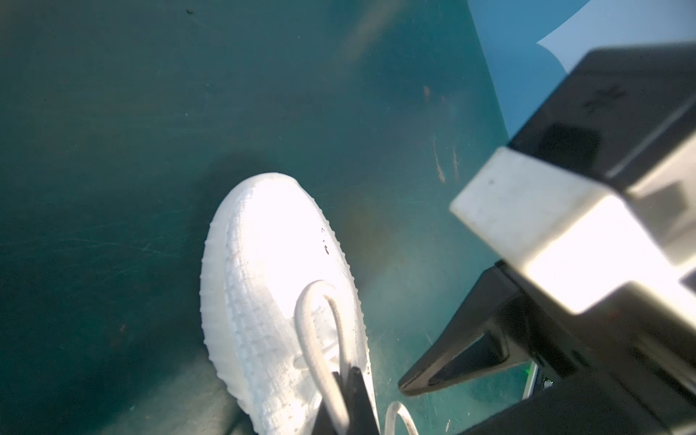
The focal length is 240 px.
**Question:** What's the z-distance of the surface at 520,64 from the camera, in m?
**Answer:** It's 0.468 m away.

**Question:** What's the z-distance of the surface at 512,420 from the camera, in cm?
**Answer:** About 9.6 cm from the camera.

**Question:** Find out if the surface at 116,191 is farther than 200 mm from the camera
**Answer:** no

